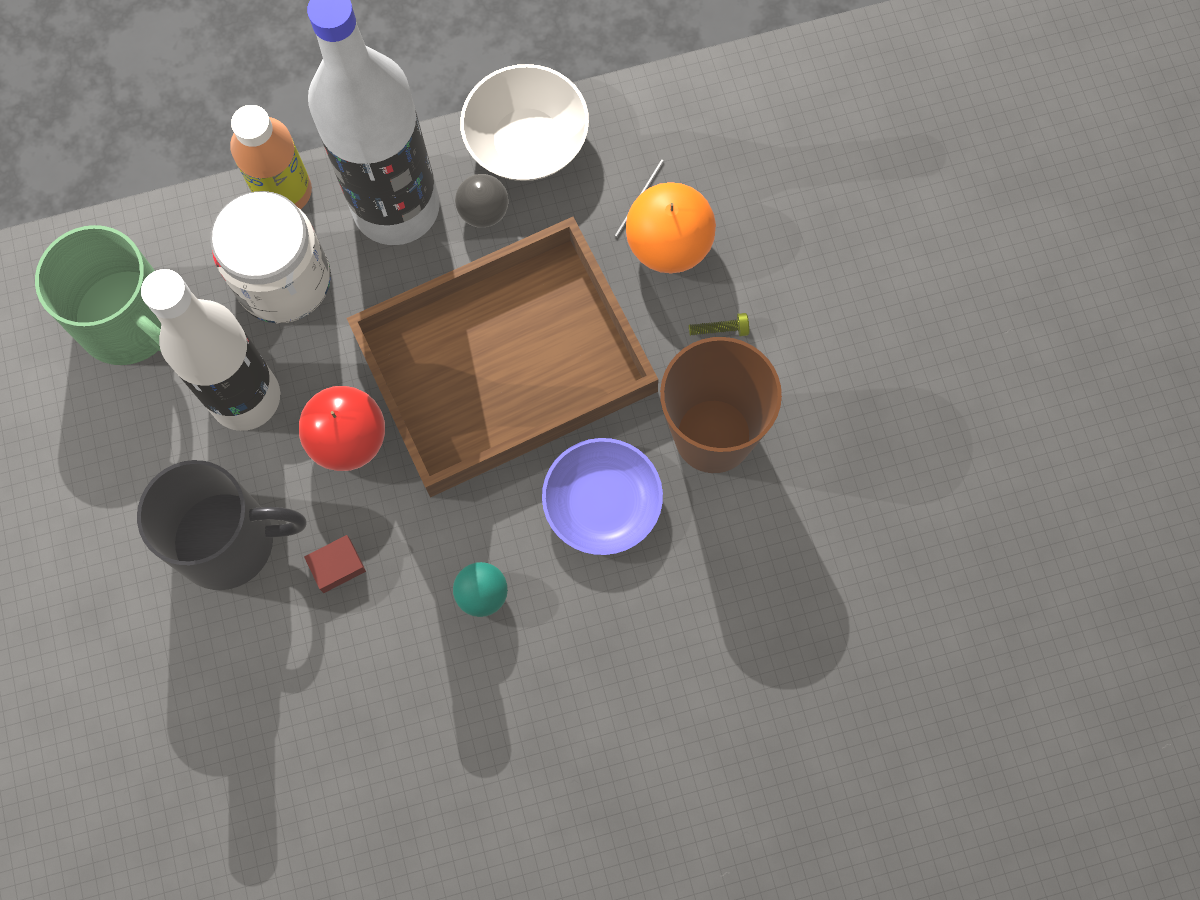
The bolt at (723,326) appears at a camera distance of 1.27 m.
From where the picture was taken, the block at (335,564) is about 1.21 m away.
The camera sees the jar at (270,257) at a depth of 1.20 m.
From the lens, the tray at (503,356) is about 1.27 m away.
From the lens, the point at (779,503) is about 1.24 m away.
The range from the camera to the point at (219,166) is 2.33 m.
Taking depth into account, the jar at (270,257) and the bolt at (723,326) are 0.37 m apart.
In the real scene, the tray at (503,356) and the block at (335,564) are separated by 0.22 m, point to point.
